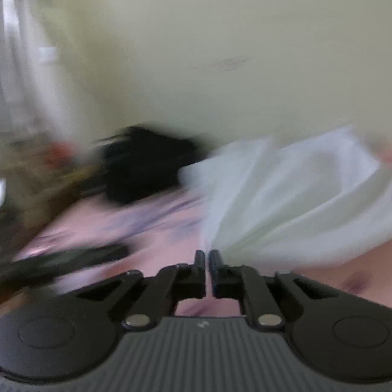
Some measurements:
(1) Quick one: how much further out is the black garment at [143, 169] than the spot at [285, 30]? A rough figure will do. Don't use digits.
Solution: One hundred seventy-five millimetres.
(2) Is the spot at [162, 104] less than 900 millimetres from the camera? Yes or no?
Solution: Yes.
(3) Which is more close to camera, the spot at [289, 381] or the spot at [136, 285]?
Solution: The spot at [289, 381].
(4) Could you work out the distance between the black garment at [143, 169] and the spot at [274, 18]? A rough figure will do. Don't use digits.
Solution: Three hundred eighty-three millimetres.
